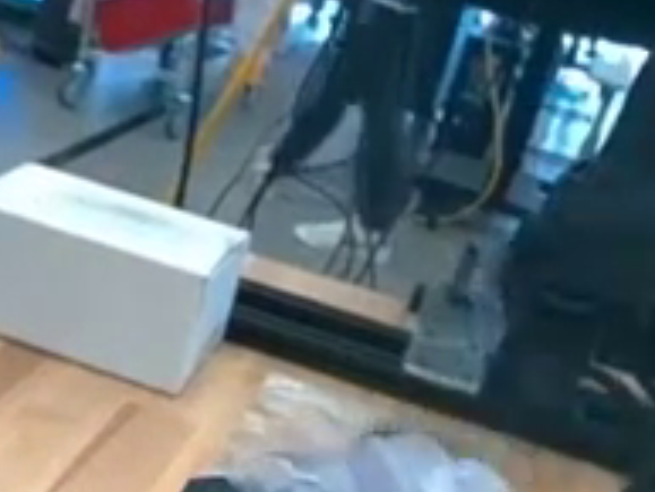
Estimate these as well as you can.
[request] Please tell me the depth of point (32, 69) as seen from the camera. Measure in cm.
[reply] 417.7 centimeters
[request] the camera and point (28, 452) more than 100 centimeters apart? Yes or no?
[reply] no
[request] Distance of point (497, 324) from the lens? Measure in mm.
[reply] 732 millimeters
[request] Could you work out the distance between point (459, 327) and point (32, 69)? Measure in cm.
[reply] 367.7 centimeters
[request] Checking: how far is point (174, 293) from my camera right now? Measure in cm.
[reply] 62.2 centimeters
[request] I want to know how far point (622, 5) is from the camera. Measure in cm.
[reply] 100.6 centimeters
